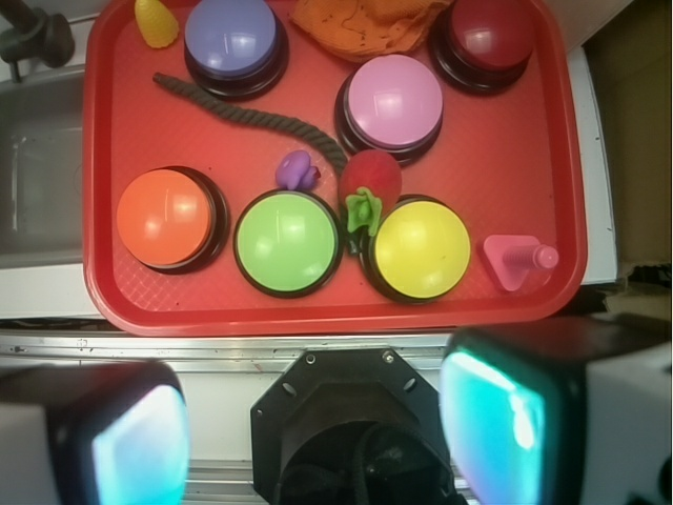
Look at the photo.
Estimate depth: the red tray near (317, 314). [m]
0.278 m
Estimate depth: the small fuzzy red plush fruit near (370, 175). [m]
0.234 m
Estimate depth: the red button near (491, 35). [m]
0.253 m
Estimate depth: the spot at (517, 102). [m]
0.288 m
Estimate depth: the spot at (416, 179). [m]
0.283 m
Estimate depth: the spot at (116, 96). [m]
0.286 m
